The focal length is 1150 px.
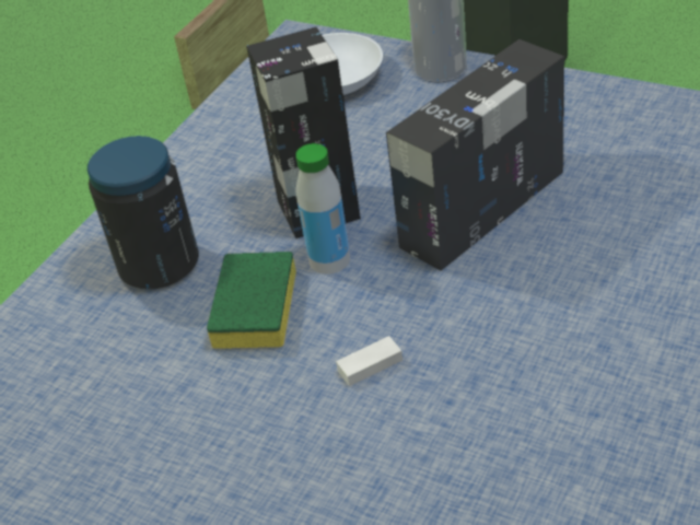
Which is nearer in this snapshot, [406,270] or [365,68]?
[406,270]

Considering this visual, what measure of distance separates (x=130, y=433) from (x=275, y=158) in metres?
0.324

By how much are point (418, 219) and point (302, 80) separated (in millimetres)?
178

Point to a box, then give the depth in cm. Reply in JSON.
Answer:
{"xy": [477, 152], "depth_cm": 111.9}

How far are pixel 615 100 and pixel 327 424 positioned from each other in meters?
0.570

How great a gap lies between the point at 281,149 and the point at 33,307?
1.017 ft

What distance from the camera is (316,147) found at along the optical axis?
3.645 feet

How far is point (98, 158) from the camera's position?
1.137 meters

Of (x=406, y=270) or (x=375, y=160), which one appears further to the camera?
(x=375, y=160)

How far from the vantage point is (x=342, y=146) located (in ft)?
3.842

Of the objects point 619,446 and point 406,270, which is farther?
point 406,270

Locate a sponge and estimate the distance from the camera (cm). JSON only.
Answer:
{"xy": [252, 300], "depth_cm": 112.3}

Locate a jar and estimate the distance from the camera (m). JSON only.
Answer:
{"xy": [142, 211], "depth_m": 1.120}

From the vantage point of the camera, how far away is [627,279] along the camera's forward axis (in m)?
1.124

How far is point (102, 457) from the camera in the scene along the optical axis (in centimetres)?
103.2

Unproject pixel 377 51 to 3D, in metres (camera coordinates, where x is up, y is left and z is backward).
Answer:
(0.263, -0.035, -1.434)

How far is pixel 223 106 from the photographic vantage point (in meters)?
1.435

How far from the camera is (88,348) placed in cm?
114.0

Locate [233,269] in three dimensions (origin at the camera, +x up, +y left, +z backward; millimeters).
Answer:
(-7, 118, -1160)

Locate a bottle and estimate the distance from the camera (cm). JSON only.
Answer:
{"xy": [321, 211], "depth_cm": 112.5}

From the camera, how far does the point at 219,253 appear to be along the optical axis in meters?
1.225
